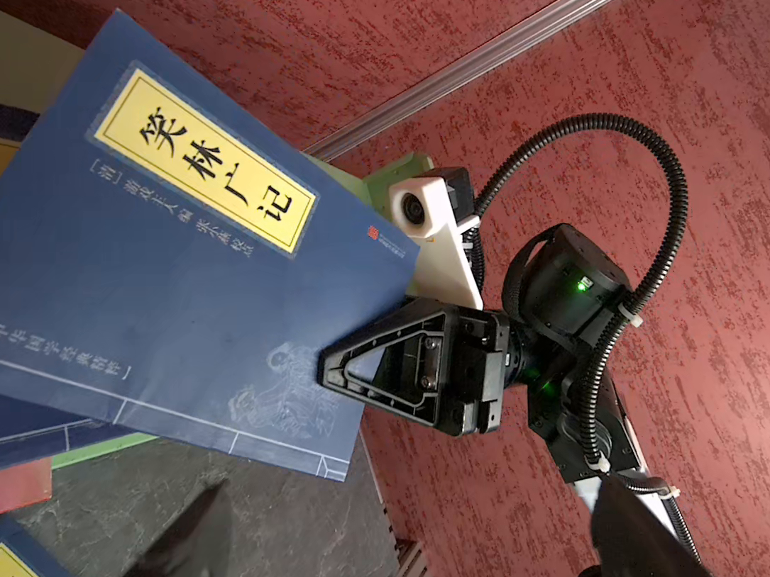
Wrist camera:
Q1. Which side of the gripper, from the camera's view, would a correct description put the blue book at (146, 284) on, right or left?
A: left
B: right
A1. A

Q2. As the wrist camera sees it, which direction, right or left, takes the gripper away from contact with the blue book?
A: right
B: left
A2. A

